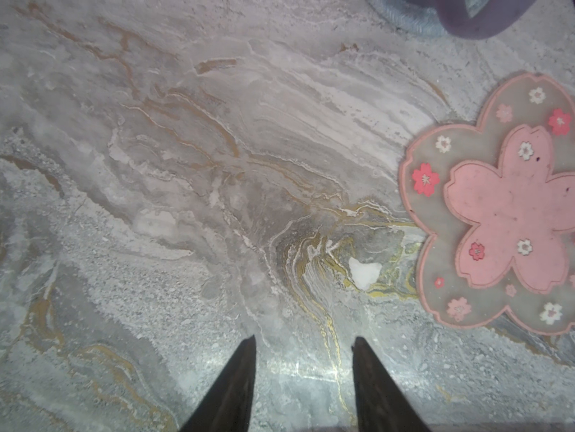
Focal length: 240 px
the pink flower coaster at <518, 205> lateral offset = Right 14 centimeters
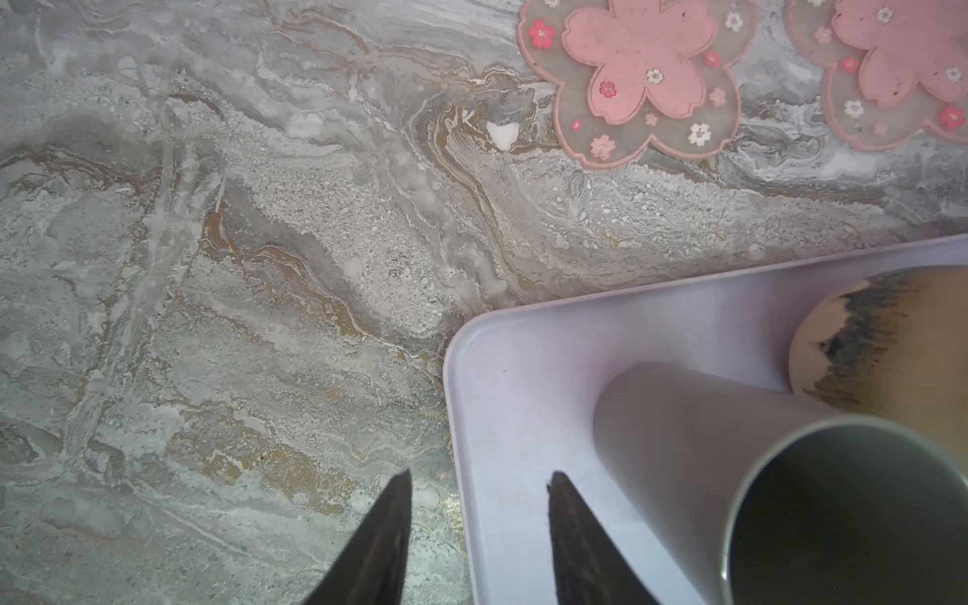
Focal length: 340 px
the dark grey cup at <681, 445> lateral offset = Right 8 centimeters
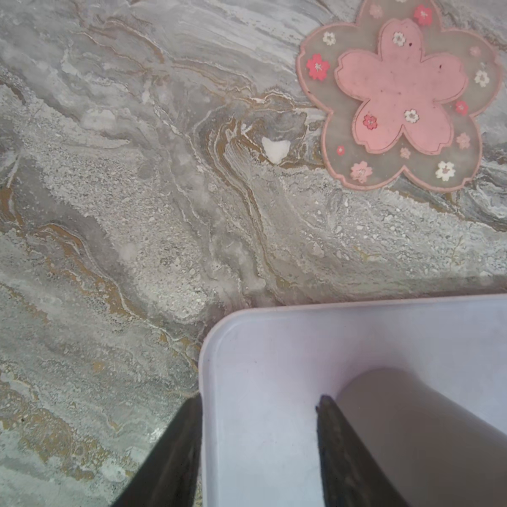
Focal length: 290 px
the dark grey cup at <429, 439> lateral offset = Right 7 centimeters
